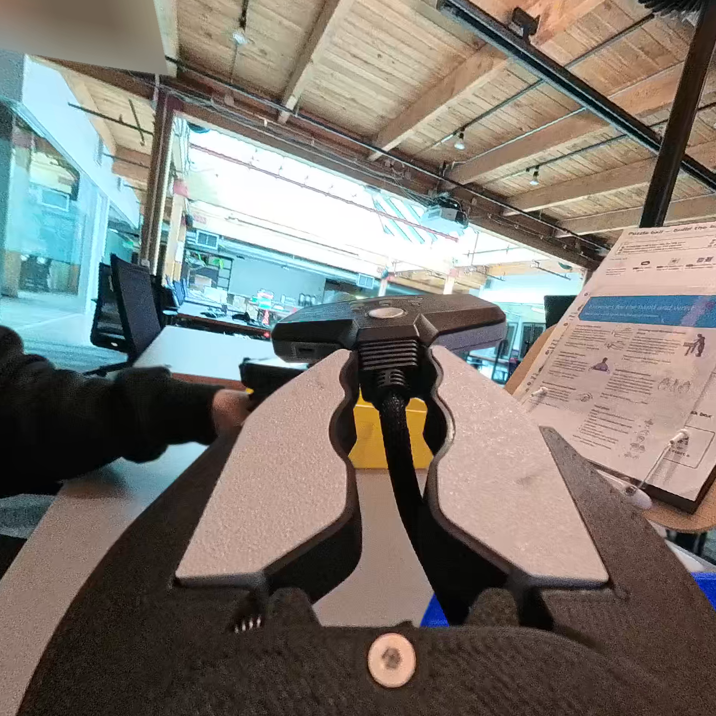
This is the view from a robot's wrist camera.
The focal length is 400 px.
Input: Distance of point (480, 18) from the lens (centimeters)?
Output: It's about 263.4 centimeters away.
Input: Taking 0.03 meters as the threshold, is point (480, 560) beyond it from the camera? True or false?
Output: True
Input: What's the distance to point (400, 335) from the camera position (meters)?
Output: 0.146 meters.
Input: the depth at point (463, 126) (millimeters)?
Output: It's roughly 4769 millimeters from the lens.
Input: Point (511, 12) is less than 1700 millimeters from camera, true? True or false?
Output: False
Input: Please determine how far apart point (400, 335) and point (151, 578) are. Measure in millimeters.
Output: They're about 104 millimeters apart.
